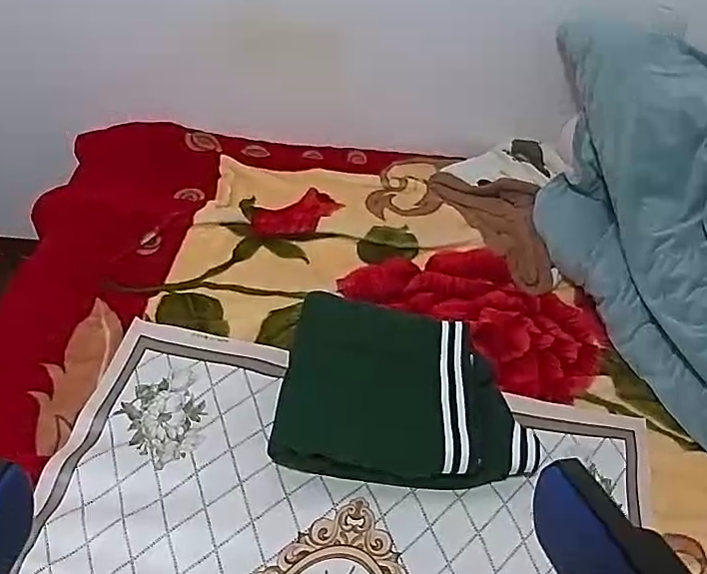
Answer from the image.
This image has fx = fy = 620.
Identify whichever of point (360, 523) and the red rose blanket seen at (374, 245) lies farther from the camera. the red rose blanket seen at (374, 245)
If I drew a straight line from the red rose blanket seen at (374, 245) to point (591, 259), how long would it be? Roughly is fine. around 0.37 metres
Need depth of point (388, 147) from the camera. Roughly is fine. around 1.27 metres
How far into the scene is point (448, 208), counting from the camera? Roughly is fine. around 1.13 metres
Looking at this photo, what's the depth of point (252, 262)? Roughly is fine. around 1.00 metres
Is point (286, 59) more in the foreground than point (591, 259)? (Y/N) N
